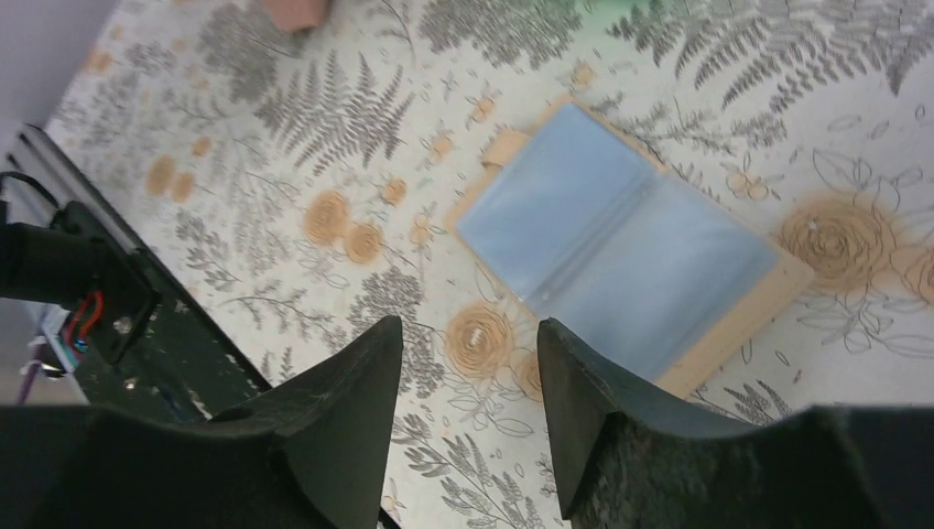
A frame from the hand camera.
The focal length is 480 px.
Prompt: In a left-to-right mirrored copy of this picture, which half holds the black rail at [204, 344]: right or left?
[a] left [b] right
Response: b

Prompt: If the robot shifts sideways to the camera's right, does it go away from or toward the black rail at [204, 344]?
[a] away from [b] toward
Response: a

Prompt: Should a centred tool travel towards or away from the right side of the frame to grab the card holder at [617, 243]?
[a] away from [b] towards
Response: b

